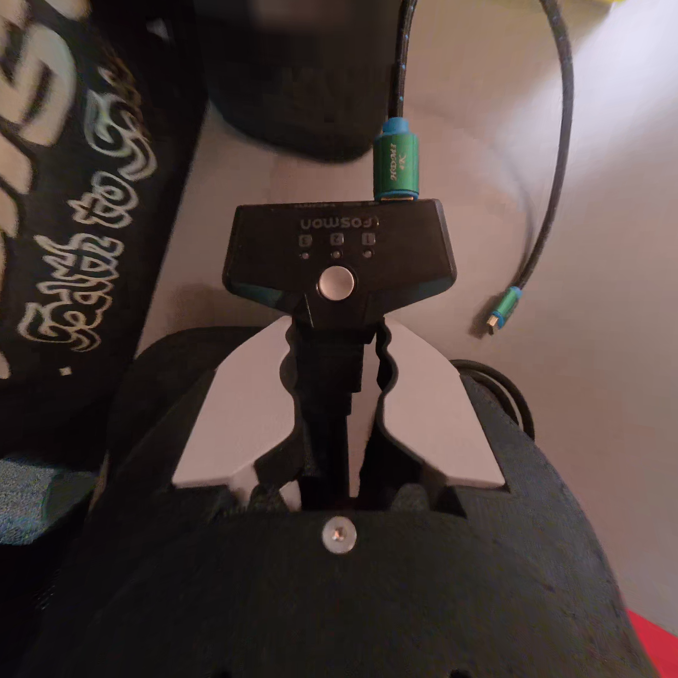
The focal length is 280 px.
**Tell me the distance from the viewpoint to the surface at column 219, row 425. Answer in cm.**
7.4

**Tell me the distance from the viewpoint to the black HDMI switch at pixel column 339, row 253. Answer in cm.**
11.8

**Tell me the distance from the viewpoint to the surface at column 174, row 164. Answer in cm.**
18.0

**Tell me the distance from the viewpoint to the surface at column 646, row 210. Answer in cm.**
27.7

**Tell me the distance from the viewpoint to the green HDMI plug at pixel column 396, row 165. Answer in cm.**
12.3

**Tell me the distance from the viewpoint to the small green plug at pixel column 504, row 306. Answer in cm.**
21.3

